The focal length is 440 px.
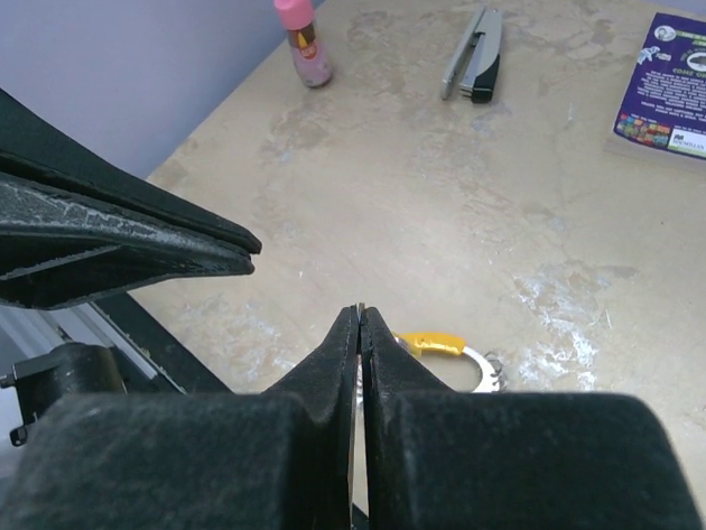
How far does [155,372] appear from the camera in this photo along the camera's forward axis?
0.48 m

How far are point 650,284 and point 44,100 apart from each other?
67.4cm

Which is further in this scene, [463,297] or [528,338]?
[463,297]

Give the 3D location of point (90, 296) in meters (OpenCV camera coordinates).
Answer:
(-0.086, 0.010, 0.145)

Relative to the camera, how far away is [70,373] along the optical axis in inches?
13.56

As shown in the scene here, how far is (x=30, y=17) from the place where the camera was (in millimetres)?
458

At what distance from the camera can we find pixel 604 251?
439 mm

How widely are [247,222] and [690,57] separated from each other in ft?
1.80

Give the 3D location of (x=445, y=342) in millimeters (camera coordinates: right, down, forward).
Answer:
(90, 75, 425)

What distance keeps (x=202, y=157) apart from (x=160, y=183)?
2.63 inches

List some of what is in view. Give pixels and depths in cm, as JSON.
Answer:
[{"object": "yellow-headed key", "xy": [433, 345], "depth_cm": 42.5}]

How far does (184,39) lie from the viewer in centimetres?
59.2

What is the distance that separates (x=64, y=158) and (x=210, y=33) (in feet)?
1.97

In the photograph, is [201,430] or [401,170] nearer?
[201,430]

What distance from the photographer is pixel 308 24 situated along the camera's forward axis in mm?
538

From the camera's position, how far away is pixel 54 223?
0.10m

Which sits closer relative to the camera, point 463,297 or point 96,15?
point 463,297

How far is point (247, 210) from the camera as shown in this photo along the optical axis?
0.56 meters
